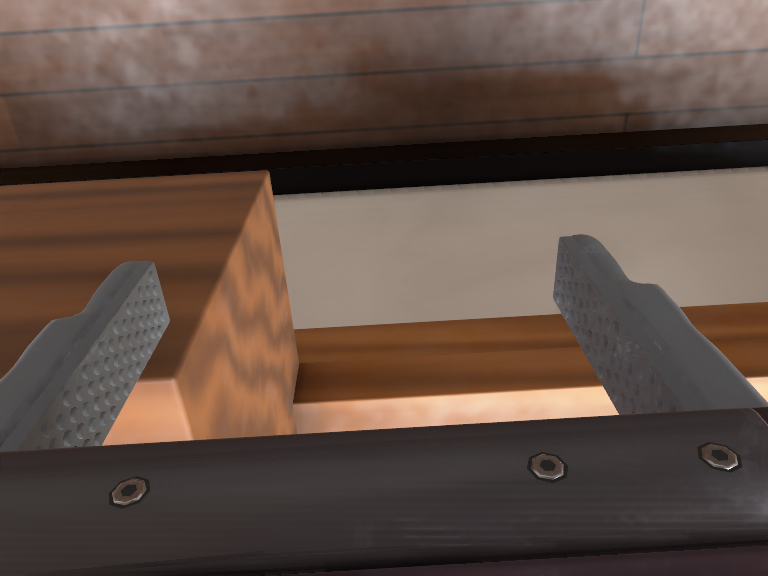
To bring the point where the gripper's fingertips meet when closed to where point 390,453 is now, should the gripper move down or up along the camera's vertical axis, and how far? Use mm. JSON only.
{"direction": "down", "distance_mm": 23}

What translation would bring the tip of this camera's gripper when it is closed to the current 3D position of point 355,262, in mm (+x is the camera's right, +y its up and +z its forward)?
(-40, 40, 798)

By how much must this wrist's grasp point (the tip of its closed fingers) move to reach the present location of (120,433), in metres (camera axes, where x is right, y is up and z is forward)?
(-0.087, -0.054, 0.043)

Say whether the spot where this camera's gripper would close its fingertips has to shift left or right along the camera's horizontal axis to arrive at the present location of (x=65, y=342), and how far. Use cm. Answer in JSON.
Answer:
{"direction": "left", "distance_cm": 6.0}

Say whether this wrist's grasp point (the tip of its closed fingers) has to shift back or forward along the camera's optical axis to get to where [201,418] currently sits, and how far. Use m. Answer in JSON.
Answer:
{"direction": "forward", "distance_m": 0.056}

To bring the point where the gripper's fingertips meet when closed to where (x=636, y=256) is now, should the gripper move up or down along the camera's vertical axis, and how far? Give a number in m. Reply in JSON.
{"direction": "up", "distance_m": 0.048}

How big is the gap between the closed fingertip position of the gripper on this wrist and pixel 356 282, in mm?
740

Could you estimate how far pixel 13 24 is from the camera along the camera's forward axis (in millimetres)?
1185

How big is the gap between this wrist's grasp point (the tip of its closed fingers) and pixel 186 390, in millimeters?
85

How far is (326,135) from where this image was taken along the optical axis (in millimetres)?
1315

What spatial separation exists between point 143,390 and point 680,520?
17.7 centimetres

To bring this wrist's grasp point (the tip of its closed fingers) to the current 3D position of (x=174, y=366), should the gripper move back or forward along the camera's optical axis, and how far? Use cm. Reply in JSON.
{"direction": "forward", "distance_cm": 3.7}

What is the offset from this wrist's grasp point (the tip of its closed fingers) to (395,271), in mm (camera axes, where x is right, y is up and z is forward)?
(25, 24, 764)

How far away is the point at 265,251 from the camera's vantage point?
357mm

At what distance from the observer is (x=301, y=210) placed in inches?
46.21

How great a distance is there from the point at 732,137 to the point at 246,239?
1.28 metres

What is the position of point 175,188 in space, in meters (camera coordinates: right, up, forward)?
(-0.130, 0.062, 0.362)

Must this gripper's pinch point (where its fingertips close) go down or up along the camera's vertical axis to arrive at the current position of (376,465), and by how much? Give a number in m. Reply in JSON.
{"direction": "down", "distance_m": 0.024}

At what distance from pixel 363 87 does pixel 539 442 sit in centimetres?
127.8

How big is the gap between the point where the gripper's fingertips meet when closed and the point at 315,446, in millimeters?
92
